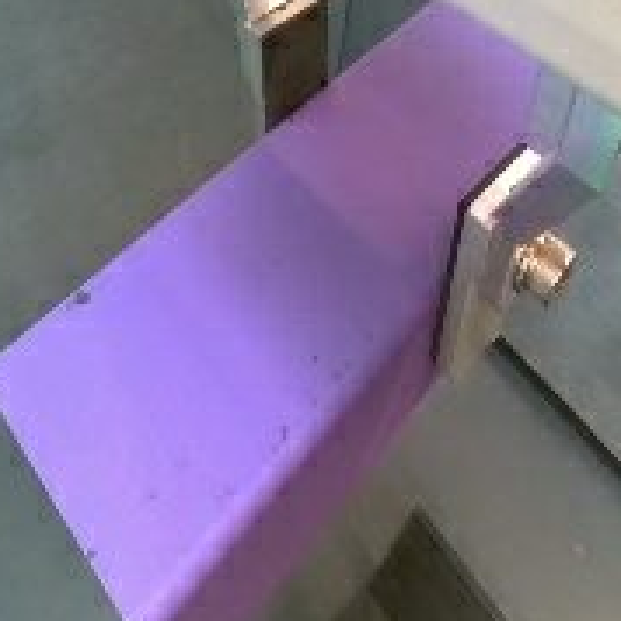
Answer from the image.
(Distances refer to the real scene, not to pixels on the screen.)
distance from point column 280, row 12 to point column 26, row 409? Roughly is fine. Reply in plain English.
Straight line: 4 inches.

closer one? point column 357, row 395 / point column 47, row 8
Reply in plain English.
Point column 357, row 395, by the look of it.

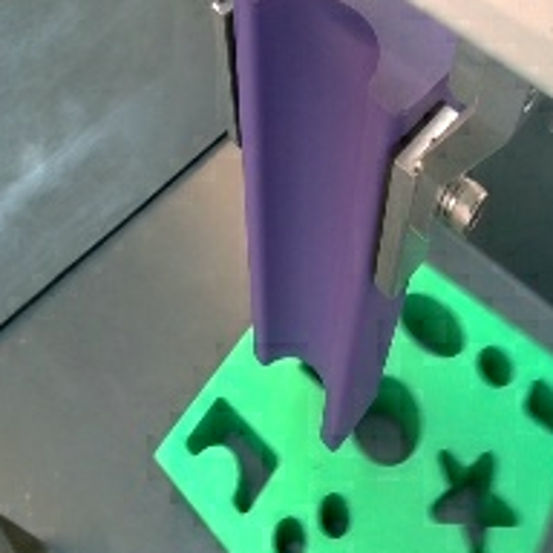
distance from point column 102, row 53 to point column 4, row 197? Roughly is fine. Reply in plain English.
Straight line: 6 inches.

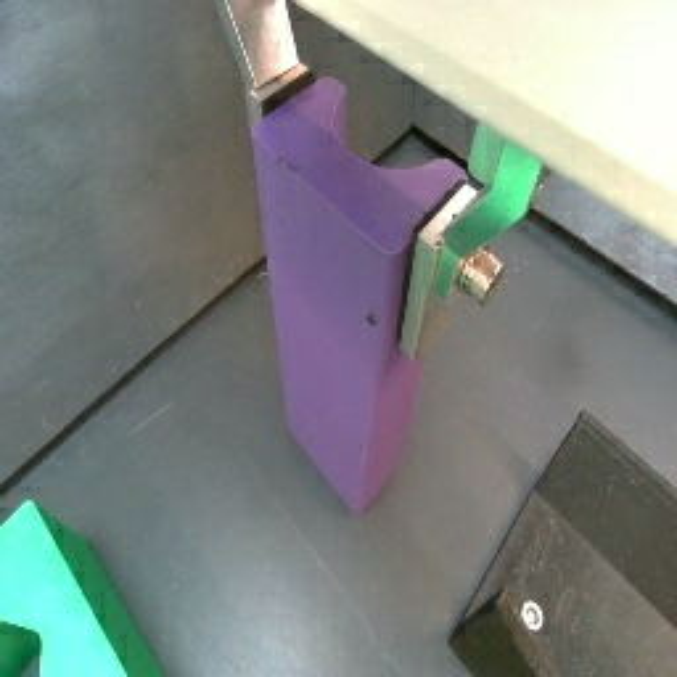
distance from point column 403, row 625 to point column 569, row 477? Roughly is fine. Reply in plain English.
Straight line: 4 inches.

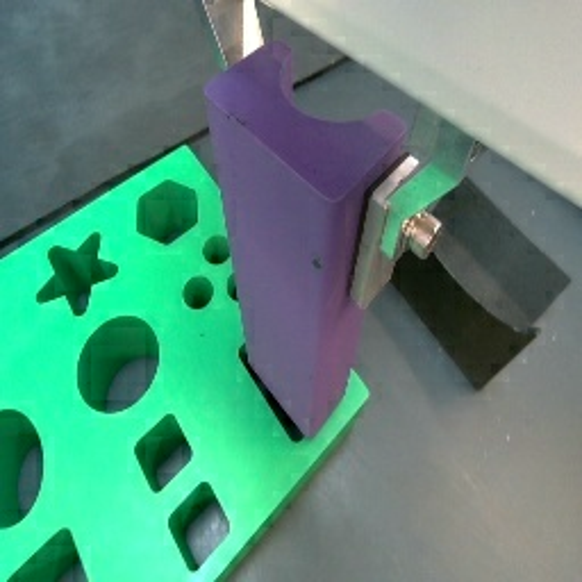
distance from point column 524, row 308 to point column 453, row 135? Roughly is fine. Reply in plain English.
Straight line: 11 inches.

